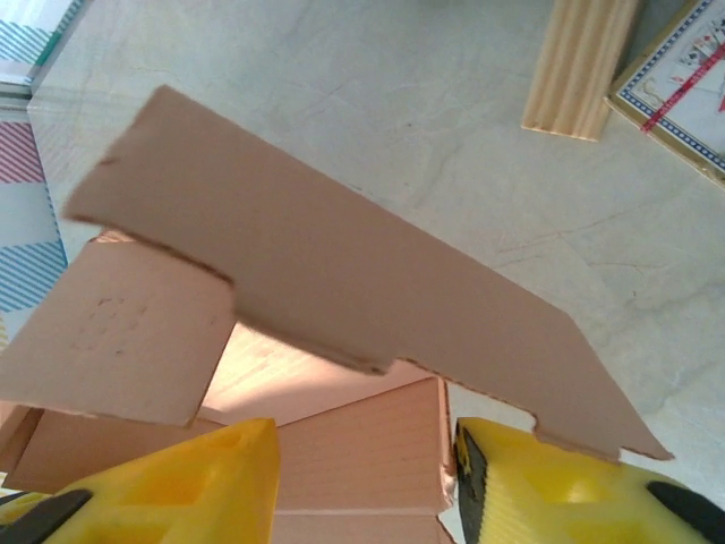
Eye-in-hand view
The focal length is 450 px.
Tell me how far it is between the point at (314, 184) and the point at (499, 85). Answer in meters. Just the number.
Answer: 0.165
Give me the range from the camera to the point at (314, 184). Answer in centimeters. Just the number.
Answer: 7.1
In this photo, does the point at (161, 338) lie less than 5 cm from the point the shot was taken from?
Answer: no
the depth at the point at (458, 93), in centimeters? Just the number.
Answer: 21.5
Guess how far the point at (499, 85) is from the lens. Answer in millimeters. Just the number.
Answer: 202
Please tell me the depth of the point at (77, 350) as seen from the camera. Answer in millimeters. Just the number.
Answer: 73
